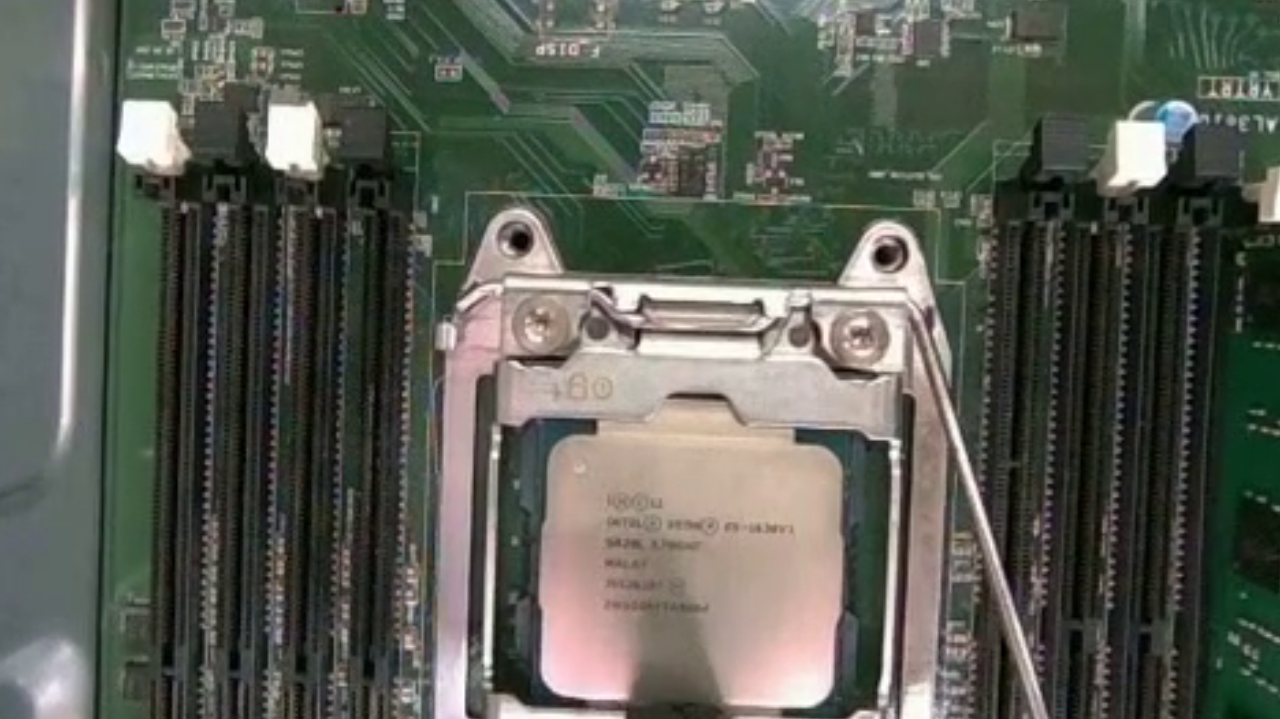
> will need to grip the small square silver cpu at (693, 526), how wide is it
4.4 cm
